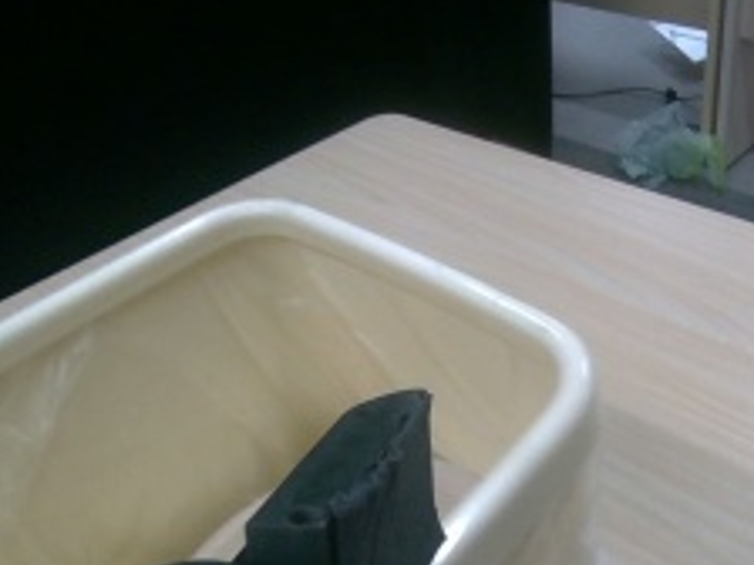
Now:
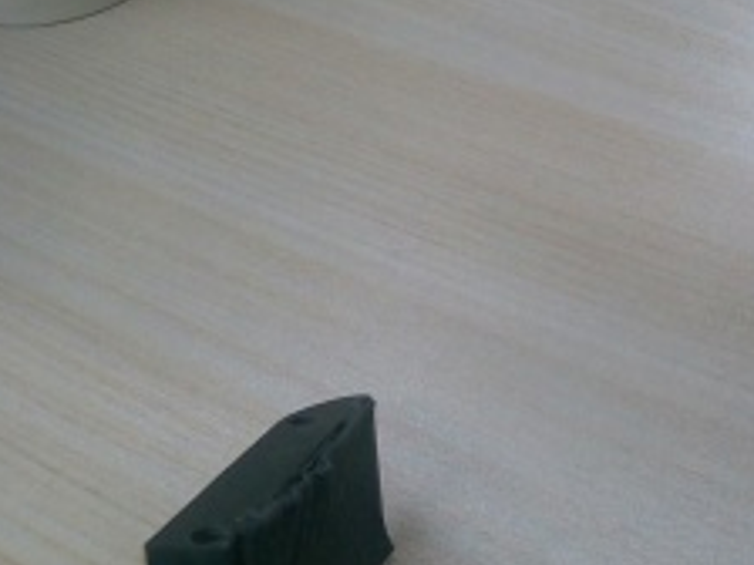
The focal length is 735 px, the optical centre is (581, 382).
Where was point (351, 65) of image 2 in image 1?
out of view
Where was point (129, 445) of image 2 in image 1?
out of view
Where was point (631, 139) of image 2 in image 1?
out of view
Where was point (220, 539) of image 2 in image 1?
on the gripper
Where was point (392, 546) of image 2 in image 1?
on the gripper
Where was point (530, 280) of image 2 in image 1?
out of view
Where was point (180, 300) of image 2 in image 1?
out of view
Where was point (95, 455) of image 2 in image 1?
out of view
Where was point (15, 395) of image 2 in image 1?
out of view
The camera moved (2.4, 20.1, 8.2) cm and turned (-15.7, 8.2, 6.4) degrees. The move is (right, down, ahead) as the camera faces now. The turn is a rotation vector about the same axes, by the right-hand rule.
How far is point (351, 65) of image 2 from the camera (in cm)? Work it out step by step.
Match in image 1: out of view, so can't triangulate
Depth ≈ 15.6 cm
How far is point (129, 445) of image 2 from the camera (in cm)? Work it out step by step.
Match in image 1: out of view, so can't triangulate
Depth ≈ 11.3 cm
